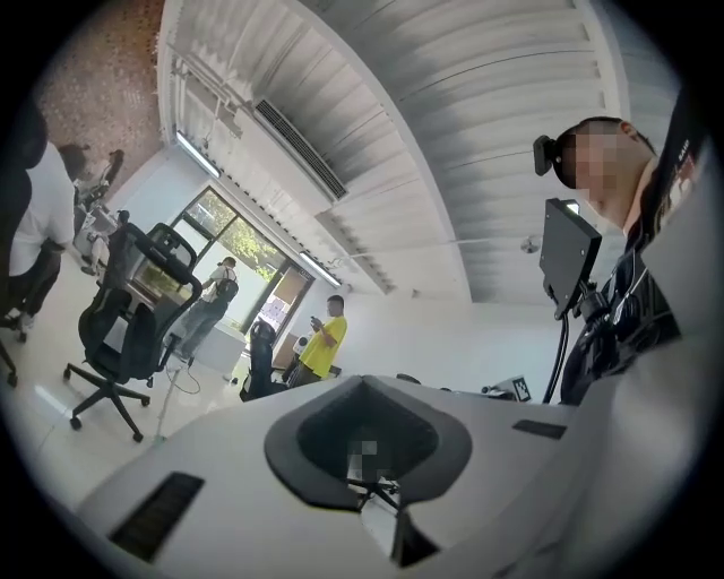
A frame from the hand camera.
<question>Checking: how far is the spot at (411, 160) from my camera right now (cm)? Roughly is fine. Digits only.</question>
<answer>200</answer>
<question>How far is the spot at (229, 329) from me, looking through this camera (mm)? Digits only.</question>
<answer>3264</answer>
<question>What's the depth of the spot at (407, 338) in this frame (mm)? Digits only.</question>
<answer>4379</answer>
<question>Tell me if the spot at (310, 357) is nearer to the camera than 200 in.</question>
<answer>Yep</answer>
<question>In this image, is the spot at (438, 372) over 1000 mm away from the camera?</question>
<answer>Yep</answer>
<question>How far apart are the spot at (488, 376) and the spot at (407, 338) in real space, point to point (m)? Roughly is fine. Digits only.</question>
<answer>2.12</answer>
